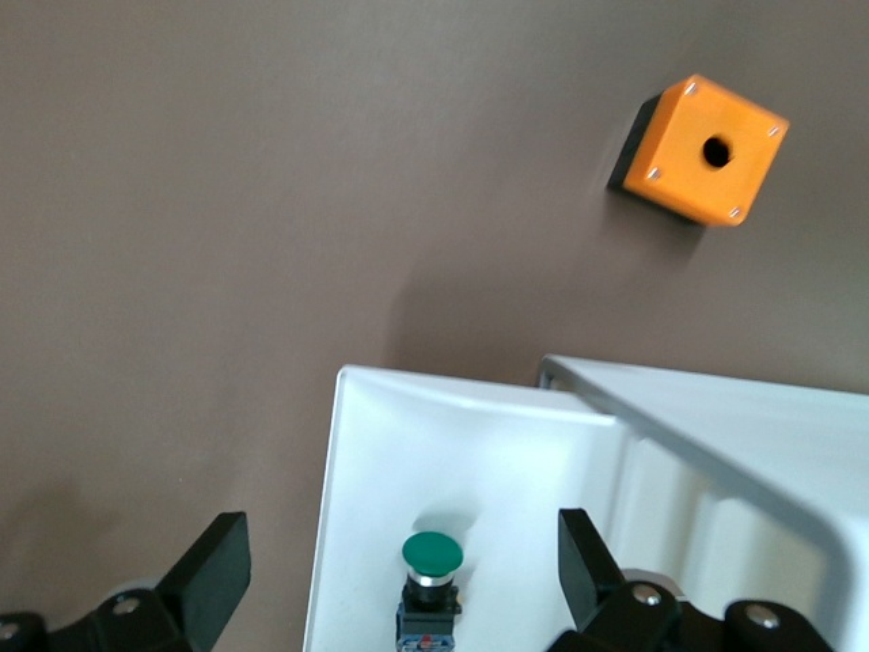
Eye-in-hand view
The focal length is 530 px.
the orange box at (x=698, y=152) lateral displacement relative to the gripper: 18.4 centimeters to the right.
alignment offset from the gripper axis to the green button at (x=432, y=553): 0.9 centimeters to the right and 9.9 centimeters down.
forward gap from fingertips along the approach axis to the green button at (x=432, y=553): 15.2 centimeters.
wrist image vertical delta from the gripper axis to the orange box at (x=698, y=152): 15.3 centimeters up.
